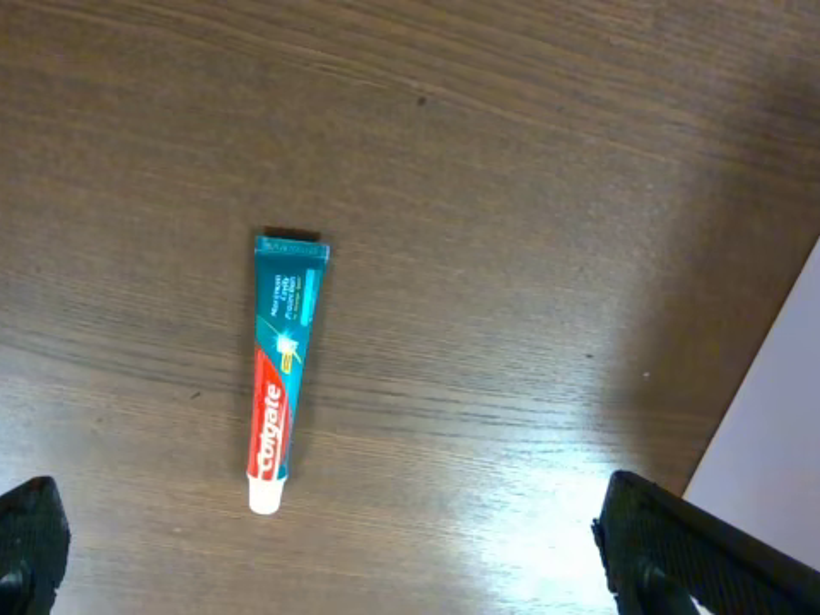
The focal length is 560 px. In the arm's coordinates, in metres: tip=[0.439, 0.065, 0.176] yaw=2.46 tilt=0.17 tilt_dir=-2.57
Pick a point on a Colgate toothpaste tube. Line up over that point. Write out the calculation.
Colgate toothpaste tube: pixel (292, 262)
Where the gripper would land: (317, 270)
Offset right in the picture ~ -0.011 m
Offset up in the picture ~ 0.004 m
Picture right, in the arm's axes = (cos(yaw), sin(yaw)) = (cos(2.46), sin(2.46)) = (-0.777, 0.630)
Picture up, in the arm's axes = (-sin(yaw), cos(yaw)) = (-0.630, -0.777)
Move = offset right * picture right + offset up * picture up = -0.011 * (-0.777, 0.630) + 0.004 * (-0.630, -0.777) = (0.006, -0.010) m
Target = tip + move = (0.439, 0.065) + (0.006, -0.010) = (0.445, 0.055) m
Length of the move = sqrt(0.006**2 + (-0.010)**2) = 0.012 m
Lined up already (within 0.02 m)? 0.012 < 0.02, so yes
